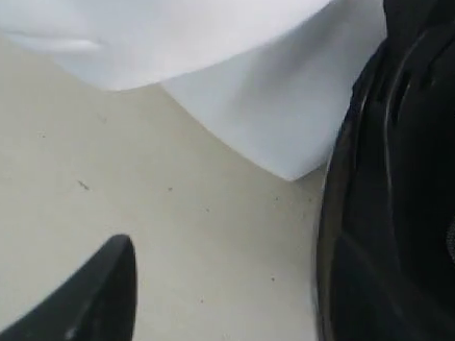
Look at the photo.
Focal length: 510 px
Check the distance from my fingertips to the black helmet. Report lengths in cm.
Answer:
about 19.4 cm
